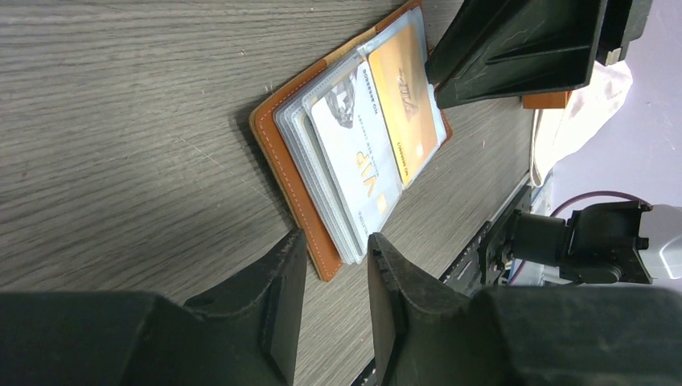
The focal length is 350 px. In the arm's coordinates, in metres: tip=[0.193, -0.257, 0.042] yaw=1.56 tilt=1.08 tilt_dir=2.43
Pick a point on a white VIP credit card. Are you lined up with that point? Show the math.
White VIP credit card: pixel (349, 122)
Spot straight below the gripper: (287, 226)
Gap right in the picture ≈ 0.024 m
Gap up in the picture ≈ 0.050 m
Picture right, in the arm's axes = (cos(yaw), sin(yaw)) = (cos(1.56), sin(1.56)) = (0.011, 1.000)
Picture up, in the arm's axes = (-sin(yaw), cos(yaw)) = (-1.000, 0.011)
Move = gap right · picture right + gap up · picture up = 0.024 · (0.011, 1.000) + 0.050 · (-1.000, 0.011) = (-0.050, 0.025) m
Goal = tip + move = (0.193, -0.257) + (-0.050, 0.025) = (0.143, -0.232) m
Distance to move = √((-0.050)² + 0.025²) = 0.056 m
Lined up (within 0.02 m)? 0.056 ≥ 0.02, so no
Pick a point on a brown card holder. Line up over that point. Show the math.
Brown card holder: pixel (322, 251)
Spot straight below the gripper: (287, 226)
Gap right in the picture ≈ 0.017 m
Gap up in the picture ≈ -0.015 m
Picture right, in the arm's axes = (cos(yaw), sin(yaw)) = (cos(1.56), sin(1.56)) = (0.011, 1.000)
Picture up, in the arm's axes = (-sin(yaw), cos(yaw)) = (-1.000, 0.011)
Move = gap right · picture right + gap up · picture up = 0.017 · (0.011, 1.000) + (-0.015) · (-1.000, 0.011) = (0.015, 0.017) m
Goal = tip + move = (0.193, -0.257) + (0.015, 0.017) = (0.208, -0.240) m
Distance to move = √(0.015² + 0.017²) = 0.023 m
Lined up to begin with (within 0.02 m)? 0.023 ≥ 0.02, so no
